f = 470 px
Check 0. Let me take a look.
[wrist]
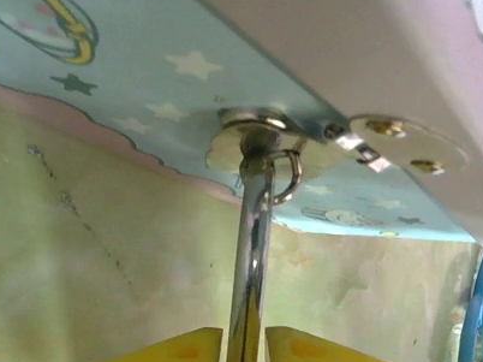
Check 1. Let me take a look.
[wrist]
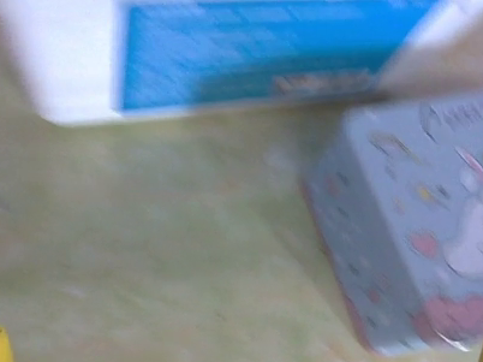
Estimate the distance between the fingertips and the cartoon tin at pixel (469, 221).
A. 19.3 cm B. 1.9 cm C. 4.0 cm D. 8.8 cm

A

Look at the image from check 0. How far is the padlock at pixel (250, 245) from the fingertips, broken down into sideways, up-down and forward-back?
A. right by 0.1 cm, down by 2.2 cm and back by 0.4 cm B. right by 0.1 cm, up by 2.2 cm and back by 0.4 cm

B

